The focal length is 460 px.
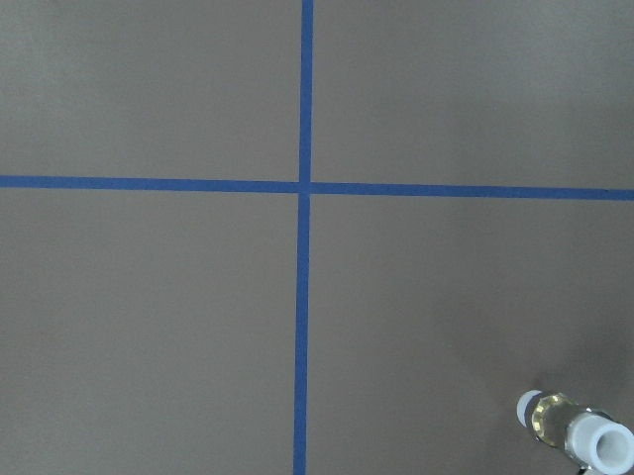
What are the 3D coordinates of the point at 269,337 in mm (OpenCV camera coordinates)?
(-39, 81, 379)

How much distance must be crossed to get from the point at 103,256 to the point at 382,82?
0.28 m

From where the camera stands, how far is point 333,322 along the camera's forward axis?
384 mm

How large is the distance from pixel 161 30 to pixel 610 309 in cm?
45.9

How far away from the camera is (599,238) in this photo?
0.41 meters

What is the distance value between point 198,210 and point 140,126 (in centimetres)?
8.6

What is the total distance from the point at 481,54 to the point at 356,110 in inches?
5.01

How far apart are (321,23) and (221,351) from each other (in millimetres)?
295

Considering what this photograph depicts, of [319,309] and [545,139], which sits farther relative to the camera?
[545,139]

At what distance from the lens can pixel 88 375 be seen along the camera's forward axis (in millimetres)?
366

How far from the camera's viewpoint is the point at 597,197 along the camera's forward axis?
411 mm

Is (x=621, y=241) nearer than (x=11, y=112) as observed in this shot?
No

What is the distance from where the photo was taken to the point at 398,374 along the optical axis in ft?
1.26

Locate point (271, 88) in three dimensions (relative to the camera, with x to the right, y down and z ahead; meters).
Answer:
(-0.039, -0.130, 0.396)

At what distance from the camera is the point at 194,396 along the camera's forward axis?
1.216 feet

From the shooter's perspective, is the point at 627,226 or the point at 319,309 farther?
the point at 627,226

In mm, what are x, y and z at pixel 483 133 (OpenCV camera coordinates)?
(148, -95, 408)

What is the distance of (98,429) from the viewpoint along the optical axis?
36.3cm

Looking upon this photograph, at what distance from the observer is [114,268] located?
1.227 feet

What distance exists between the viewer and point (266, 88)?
39.6 cm

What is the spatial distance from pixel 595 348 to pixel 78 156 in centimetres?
46.9
